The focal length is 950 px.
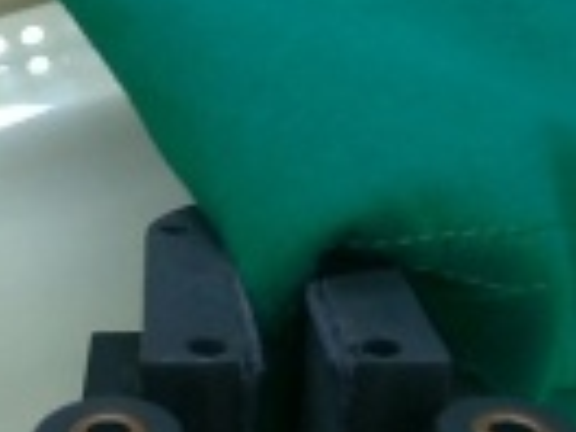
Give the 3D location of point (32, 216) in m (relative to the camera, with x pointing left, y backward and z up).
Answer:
(0.077, -0.277, 0.000)

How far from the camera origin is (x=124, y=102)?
309 millimetres

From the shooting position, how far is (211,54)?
108mm

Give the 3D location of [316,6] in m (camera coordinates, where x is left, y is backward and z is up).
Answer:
(-0.003, -0.114, 0.025)

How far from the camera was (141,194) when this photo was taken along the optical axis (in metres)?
0.285

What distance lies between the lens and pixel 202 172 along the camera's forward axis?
104 mm

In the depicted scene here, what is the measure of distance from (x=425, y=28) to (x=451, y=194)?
2.6 cm

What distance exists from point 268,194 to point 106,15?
3.6cm

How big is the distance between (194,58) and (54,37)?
9.32 inches

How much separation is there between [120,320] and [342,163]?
0.545 feet

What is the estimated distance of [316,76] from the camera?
0.352 ft

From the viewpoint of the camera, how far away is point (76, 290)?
0.856ft

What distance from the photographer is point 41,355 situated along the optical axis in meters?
0.247

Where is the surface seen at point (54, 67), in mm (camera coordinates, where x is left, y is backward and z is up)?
(81, -320, 51)

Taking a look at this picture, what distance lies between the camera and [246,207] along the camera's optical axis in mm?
99

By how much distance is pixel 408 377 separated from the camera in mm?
79
